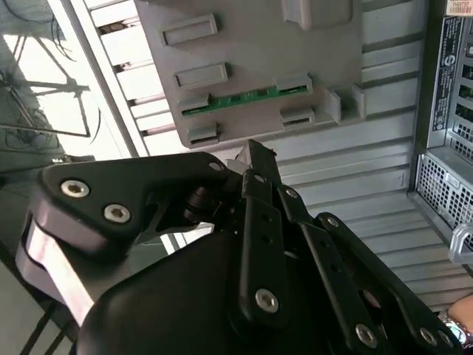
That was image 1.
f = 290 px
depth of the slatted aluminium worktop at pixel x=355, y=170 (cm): 38.5
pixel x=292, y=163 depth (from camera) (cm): 38.1
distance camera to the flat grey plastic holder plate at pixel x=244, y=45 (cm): 30.3
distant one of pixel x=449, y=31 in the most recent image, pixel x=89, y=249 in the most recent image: pixel x=449, y=31 in the most recent image
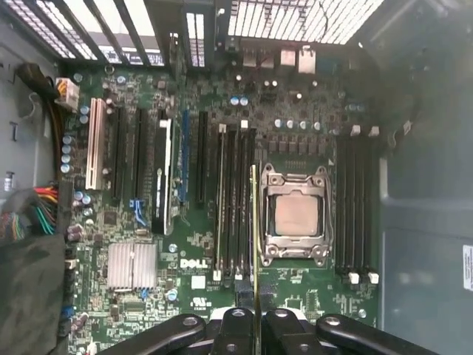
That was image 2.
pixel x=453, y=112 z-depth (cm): 21.8
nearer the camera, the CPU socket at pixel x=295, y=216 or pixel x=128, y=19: pixel x=128, y=19
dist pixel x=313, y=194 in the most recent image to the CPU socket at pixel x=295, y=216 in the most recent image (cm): 2.9
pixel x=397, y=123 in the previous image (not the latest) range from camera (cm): 35.1
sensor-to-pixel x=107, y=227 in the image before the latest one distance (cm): 7.1
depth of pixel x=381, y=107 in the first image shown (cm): 34.1
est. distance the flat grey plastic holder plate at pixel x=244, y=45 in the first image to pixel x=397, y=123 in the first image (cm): 20.6
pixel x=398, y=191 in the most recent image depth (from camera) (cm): 28.4
